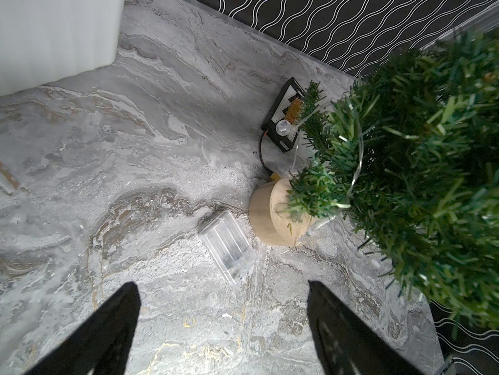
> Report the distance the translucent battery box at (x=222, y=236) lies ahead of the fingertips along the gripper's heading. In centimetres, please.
It's 14.9 cm.
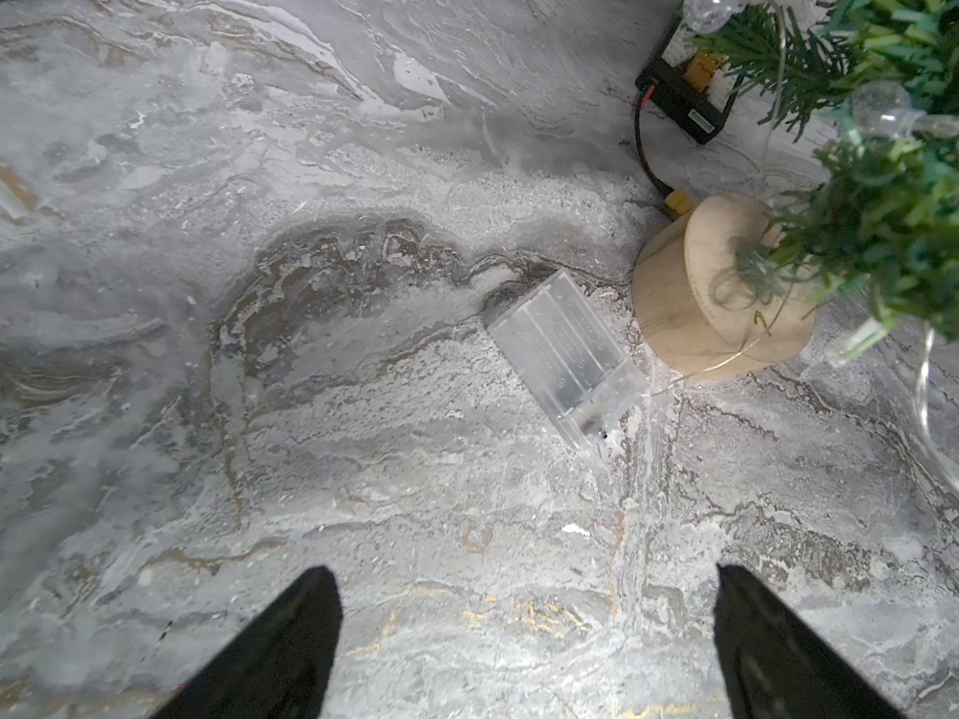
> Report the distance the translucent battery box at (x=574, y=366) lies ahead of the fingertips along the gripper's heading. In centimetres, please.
It's 14.2 cm.
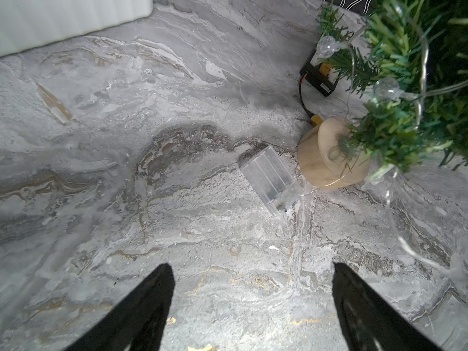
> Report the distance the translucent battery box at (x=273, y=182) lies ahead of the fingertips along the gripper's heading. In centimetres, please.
It's 15.5 cm.
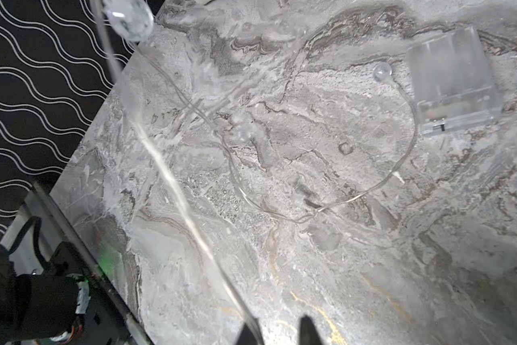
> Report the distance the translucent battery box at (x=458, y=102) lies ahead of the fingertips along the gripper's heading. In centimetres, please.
It's 16.3 cm.
